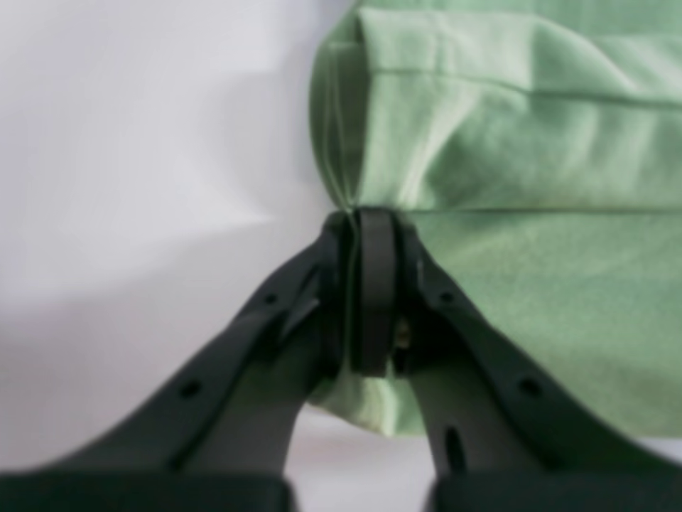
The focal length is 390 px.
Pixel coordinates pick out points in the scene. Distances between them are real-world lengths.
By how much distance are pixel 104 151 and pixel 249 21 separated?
6.4 centimetres

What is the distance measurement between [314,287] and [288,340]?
0.050ft

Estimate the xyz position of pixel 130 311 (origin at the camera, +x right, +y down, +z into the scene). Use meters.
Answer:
(-0.068, 0.018, 0.128)

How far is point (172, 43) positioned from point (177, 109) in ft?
0.075

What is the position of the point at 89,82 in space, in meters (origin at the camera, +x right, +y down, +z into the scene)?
(-0.086, -0.059, 0.137)

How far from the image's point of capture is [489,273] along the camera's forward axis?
119 millimetres

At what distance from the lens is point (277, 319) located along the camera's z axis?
7.8 centimetres

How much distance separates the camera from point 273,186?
0.122 metres

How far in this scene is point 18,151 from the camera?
14.2 centimetres

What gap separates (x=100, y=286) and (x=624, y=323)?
0.560 ft

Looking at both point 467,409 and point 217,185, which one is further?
point 217,185

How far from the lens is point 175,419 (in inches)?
2.22

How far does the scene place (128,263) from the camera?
0.425 ft

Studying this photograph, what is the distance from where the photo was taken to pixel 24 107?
0.142 m

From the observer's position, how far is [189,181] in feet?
0.416

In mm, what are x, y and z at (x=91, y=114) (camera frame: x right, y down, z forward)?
(-84, -48, 136)

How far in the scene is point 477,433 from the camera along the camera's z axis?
0.065 meters

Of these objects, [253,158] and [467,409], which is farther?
[253,158]

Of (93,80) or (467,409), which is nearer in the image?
(467,409)
